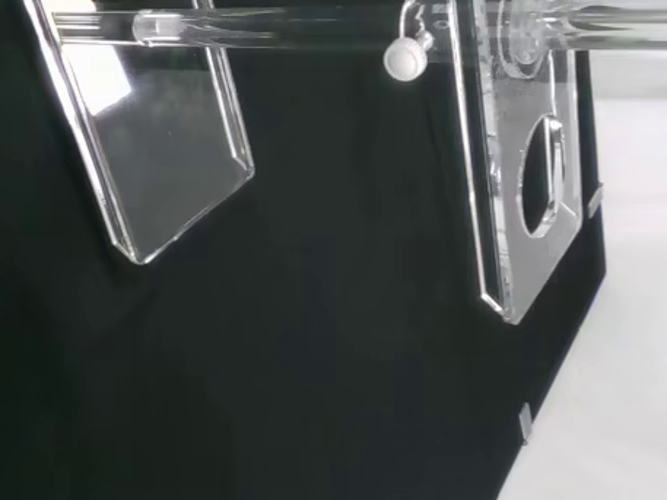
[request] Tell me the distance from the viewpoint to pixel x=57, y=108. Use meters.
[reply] 0.36 m.
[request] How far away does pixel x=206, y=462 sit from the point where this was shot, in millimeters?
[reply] 475 mm.
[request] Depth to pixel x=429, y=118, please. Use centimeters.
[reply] 63 cm.
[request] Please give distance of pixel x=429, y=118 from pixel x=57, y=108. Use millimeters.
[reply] 333 mm.
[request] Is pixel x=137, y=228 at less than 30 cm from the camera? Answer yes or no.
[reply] No.
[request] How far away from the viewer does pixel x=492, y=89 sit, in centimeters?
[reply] 29 cm.
